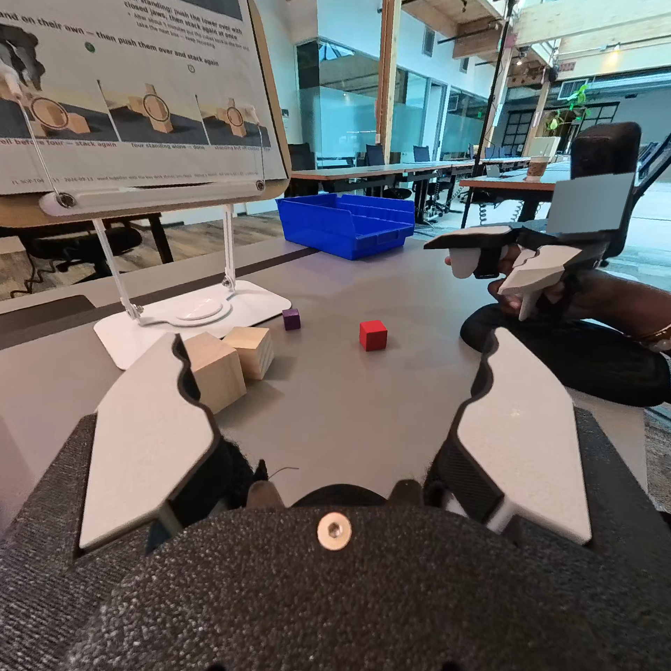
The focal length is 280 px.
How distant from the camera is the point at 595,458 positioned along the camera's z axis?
6.5cm

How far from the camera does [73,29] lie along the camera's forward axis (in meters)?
0.231

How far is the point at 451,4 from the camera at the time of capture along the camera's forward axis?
4947 mm

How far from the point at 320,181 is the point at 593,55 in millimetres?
6338

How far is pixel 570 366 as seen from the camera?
268mm

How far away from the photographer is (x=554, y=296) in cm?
28.0

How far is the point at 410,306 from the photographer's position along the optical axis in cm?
42.2

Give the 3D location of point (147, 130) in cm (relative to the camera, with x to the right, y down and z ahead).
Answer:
(-18.3, -19.9, 27.4)

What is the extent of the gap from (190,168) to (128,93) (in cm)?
7.1

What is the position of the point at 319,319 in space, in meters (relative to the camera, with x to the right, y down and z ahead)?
(-0.022, -0.022, 0.390)

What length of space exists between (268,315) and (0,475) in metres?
0.272

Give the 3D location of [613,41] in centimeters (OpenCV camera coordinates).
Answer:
(459.3, -485.8, 465.6)

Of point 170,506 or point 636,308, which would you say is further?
point 636,308

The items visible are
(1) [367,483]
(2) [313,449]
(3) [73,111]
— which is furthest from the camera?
(3) [73,111]

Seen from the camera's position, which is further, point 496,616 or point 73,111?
point 73,111

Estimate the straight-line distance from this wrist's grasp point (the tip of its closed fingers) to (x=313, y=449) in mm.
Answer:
120

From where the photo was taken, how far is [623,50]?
4709mm

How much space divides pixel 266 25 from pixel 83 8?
595.2 cm

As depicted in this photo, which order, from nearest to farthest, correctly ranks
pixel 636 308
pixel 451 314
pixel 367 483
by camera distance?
pixel 367 483 < pixel 636 308 < pixel 451 314

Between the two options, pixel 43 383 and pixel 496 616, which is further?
pixel 43 383

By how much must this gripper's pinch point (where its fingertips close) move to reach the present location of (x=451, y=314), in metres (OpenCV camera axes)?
(0.164, -0.021, 0.254)

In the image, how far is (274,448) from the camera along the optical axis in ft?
0.709

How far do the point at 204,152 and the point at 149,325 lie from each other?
0.732 ft

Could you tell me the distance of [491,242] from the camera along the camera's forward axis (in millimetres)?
307

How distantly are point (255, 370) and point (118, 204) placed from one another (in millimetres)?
195

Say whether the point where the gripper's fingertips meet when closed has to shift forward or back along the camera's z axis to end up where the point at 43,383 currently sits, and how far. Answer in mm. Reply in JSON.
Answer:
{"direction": "forward", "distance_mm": 136}

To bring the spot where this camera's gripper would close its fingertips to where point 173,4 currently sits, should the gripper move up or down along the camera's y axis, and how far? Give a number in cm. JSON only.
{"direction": "up", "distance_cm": 31.7}
